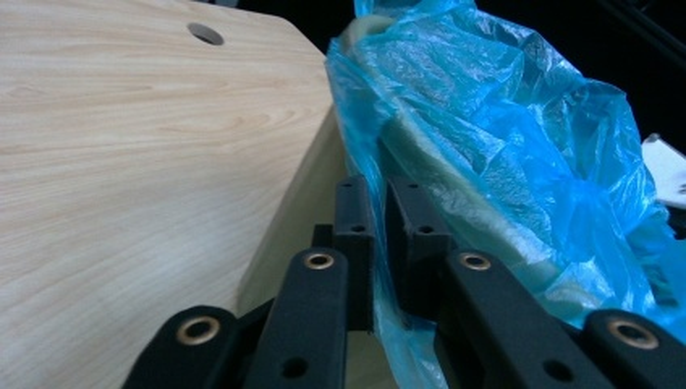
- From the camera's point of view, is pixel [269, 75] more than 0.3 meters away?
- Yep
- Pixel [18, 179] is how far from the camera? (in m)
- 0.228 meters, roughly.
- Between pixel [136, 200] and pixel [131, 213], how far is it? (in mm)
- That's roughly 13 millimeters.
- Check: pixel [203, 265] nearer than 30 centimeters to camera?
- Yep
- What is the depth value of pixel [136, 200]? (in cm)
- The depth is 26.3 centimeters.
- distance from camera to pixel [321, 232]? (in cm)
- Around 9.0 centimeters.
